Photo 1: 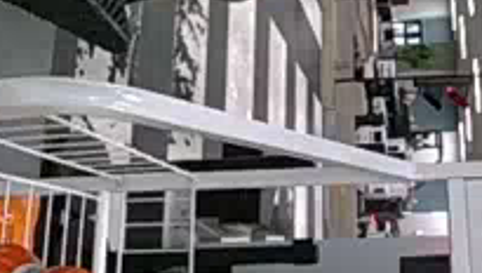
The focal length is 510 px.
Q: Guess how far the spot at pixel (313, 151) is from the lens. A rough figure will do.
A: 0.4 m
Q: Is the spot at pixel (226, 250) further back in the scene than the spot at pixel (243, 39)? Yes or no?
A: no
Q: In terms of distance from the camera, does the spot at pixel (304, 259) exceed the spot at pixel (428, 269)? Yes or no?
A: yes
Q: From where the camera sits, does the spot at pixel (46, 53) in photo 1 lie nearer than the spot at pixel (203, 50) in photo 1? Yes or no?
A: yes
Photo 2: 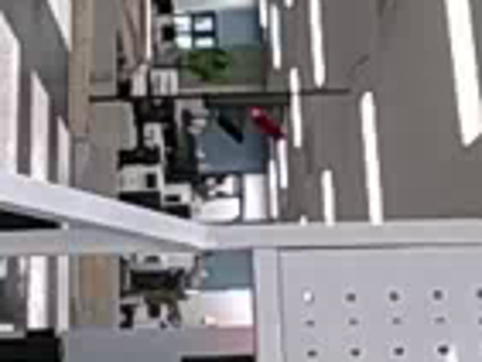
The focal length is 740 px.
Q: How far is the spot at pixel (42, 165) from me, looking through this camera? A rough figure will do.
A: 5.4 m
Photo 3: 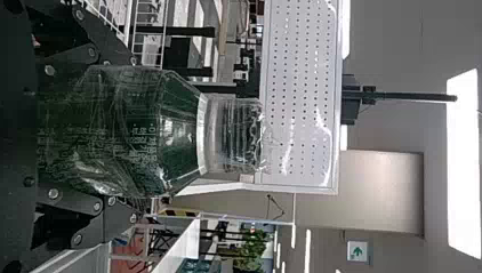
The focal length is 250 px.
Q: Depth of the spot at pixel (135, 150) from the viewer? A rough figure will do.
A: 0.1 m
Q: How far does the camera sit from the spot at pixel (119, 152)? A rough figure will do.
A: 0.1 m
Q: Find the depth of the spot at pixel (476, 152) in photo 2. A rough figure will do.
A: 4.3 m
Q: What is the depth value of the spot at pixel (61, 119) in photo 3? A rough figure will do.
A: 0.1 m
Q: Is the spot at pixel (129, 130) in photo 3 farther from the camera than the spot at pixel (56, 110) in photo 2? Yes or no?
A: no
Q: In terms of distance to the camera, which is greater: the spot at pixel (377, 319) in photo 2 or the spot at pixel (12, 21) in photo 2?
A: the spot at pixel (12, 21) in photo 2
